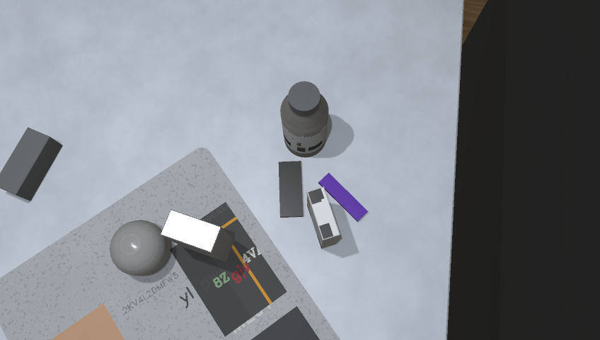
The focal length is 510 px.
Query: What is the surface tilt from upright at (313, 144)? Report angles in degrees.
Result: 0
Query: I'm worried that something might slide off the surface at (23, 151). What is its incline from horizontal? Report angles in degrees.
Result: 0
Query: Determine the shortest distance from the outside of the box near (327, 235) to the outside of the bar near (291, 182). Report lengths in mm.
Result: 5
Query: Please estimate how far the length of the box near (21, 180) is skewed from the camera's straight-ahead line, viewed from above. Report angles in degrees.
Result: 27
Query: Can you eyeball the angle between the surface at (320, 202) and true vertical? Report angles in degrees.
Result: 90
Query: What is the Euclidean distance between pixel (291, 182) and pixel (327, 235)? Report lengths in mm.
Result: 101
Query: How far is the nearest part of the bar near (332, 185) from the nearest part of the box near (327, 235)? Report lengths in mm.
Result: 11
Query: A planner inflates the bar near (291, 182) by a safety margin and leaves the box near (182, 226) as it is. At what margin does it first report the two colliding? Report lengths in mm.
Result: 55
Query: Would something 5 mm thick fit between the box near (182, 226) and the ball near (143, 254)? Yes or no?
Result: yes
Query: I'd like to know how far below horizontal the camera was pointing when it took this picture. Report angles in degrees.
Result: 74
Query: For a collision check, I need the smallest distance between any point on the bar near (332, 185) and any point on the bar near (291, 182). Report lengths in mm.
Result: 19
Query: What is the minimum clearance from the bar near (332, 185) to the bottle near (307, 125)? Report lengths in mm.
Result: 26
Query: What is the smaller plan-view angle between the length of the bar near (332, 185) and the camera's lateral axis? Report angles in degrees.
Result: 46
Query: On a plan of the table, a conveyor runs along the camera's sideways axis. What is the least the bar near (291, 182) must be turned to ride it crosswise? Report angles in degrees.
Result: 1
